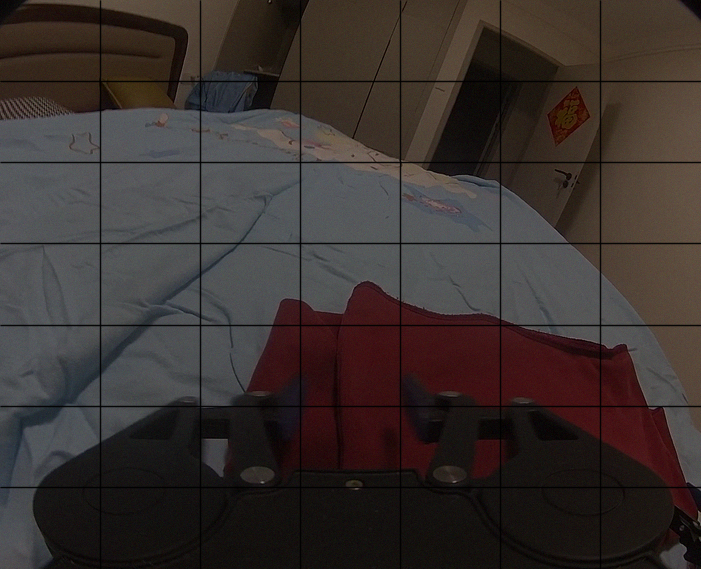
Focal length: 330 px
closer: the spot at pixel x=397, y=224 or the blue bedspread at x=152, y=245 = The blue bedspread at x=152, y=245
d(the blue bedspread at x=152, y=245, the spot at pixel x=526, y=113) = 457 cm
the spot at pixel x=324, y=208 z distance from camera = 53 cm
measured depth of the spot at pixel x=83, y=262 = 20 cm
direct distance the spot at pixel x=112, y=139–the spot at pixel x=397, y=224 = 66 cm
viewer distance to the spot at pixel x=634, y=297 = 147 cm
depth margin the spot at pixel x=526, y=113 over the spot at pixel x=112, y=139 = 281 cm
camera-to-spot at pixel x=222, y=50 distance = 213 cm
